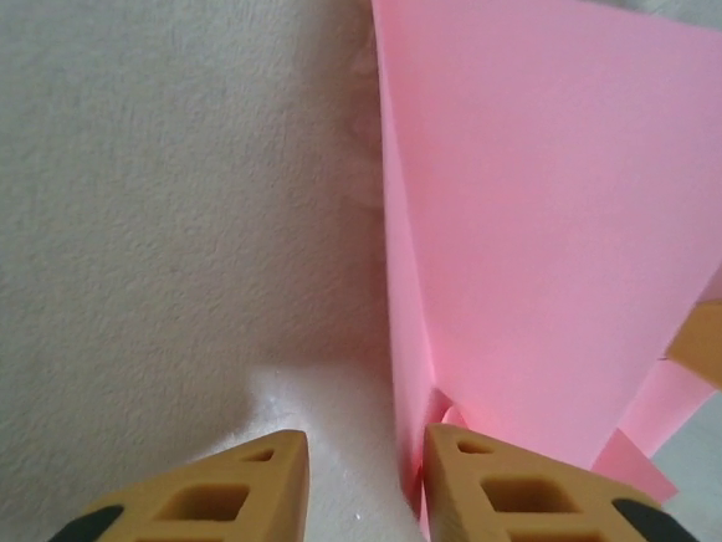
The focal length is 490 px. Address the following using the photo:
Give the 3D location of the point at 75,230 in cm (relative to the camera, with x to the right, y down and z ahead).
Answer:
(-4.5, -0.6, 7.5)

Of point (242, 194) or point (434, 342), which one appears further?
point (434, 342)

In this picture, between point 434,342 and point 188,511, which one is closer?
point 188,511

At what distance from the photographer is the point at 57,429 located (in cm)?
8.1

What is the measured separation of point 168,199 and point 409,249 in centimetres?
5.6

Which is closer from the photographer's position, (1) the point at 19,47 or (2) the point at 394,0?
(1) the point at 19,47

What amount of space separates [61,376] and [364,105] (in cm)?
7.5

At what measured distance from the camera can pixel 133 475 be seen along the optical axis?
0.09 meters

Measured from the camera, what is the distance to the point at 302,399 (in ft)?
0.35

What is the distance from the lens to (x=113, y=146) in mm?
76

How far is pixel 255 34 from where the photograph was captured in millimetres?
84

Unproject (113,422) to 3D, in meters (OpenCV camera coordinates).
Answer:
(-0.044, 0.027, 0.086)

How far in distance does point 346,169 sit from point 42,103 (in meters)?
0.05

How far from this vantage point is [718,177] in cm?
15.1

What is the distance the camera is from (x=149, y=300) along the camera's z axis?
8.4cm

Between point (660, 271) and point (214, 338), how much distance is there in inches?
5.29

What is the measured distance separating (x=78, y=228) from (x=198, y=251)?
1.9cm

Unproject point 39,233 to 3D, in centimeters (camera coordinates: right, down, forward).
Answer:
(-4.9, -0.6, 7.3)

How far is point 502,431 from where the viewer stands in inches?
5.54

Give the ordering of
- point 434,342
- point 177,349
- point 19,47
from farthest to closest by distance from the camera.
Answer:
point 434,342 > point 177,349 > point 19,47

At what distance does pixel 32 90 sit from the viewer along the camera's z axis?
6.8cm

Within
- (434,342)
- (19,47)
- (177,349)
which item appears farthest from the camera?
(434,342)
